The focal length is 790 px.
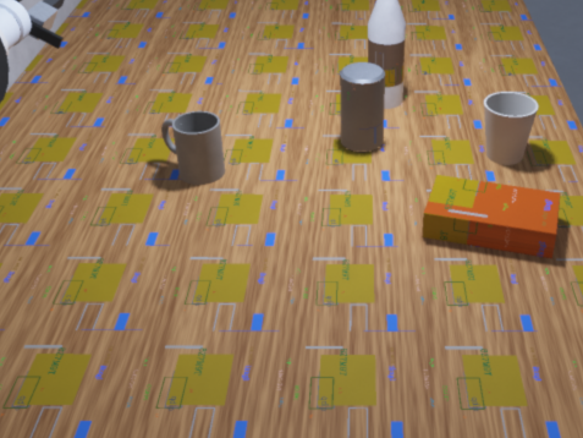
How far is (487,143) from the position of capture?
45.05 inches

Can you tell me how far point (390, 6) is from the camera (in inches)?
47.33

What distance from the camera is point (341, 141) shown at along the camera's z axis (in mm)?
1197

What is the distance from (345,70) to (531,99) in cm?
27.6

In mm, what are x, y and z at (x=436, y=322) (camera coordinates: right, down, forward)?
(165, 117, 882)

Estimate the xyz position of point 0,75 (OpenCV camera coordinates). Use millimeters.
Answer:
(-325, -162, 914)

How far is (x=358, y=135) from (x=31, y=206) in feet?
1.53

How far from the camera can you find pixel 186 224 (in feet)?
3.47

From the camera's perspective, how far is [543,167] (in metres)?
1.13

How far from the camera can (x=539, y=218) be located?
0.96 meters

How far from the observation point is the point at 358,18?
161.3cm

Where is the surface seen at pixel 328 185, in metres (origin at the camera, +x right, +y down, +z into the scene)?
(0.053, -0.048, 1.117)

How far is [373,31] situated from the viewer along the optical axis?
1225 millimetres

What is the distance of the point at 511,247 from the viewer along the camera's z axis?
38.23 inches
